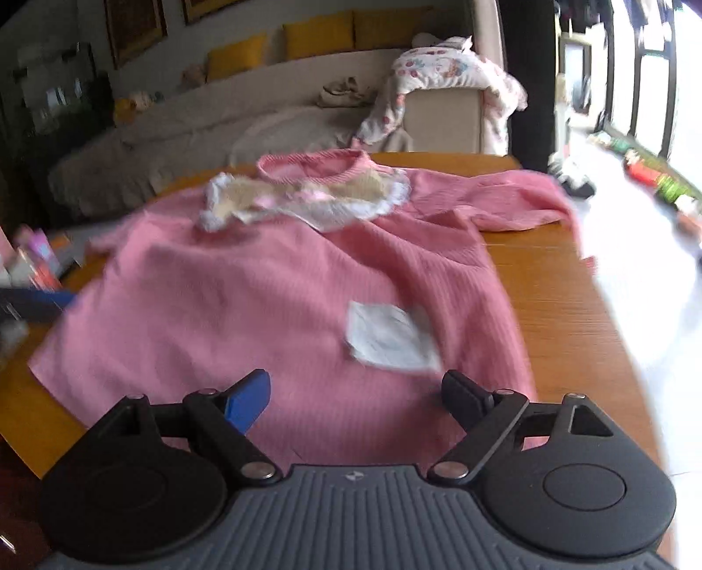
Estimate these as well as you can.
Looking through the camera, the floral blanket at [448, 70] is about 68.5 cm away.
From where the picture was taken, the pink knit sweater at [246, 281] is about 20.0 cm away.
Behind pixel [111, 352], at a greater camera distance, sits the white frilly collar at [307, 197], by 11.2 cm.
The sofa at [272, 119] has a depth from the camera of 120.5 cm.
The sofa at [272, 119] and the wooden table at [566, 307] are 135.7 cm apart.
The estimated depth of the white label at [391, 338] from the camera is 18.0 cm.
